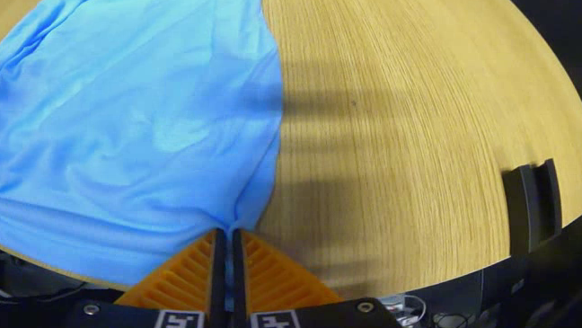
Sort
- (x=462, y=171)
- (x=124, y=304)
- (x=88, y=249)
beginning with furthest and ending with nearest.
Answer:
(x=462, y=171)
(x=88, y=249)
(x=124, y=304)

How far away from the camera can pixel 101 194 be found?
137 mm

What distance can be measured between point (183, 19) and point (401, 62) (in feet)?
0.611

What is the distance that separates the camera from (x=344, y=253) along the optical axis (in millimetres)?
146

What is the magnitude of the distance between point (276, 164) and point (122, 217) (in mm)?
92

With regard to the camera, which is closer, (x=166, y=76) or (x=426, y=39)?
(x=166, y=76)

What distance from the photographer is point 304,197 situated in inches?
6.17

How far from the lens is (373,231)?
0.499 ft

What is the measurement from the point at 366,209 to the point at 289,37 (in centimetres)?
15.3

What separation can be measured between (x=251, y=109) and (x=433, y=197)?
0.129 meters

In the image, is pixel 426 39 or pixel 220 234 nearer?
pixel 220 234

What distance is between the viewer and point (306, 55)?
197 mm

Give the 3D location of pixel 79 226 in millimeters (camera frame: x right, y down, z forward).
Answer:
(-114, 47, 127)

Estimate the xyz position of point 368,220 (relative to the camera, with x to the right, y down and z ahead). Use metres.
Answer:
(0.044, 0.036, 0.154)

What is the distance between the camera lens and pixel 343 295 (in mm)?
137

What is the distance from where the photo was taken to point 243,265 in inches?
4.51

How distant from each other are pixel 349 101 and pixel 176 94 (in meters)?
0.114

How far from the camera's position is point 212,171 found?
152 millimetres

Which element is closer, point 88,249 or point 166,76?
point 88,249

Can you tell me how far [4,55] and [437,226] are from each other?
40.4cm

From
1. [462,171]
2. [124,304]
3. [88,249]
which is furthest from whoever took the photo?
[462,171]

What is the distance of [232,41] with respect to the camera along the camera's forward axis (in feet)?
0.624

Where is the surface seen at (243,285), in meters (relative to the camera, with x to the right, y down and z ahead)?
(-0.015, 0.054, 0.102)
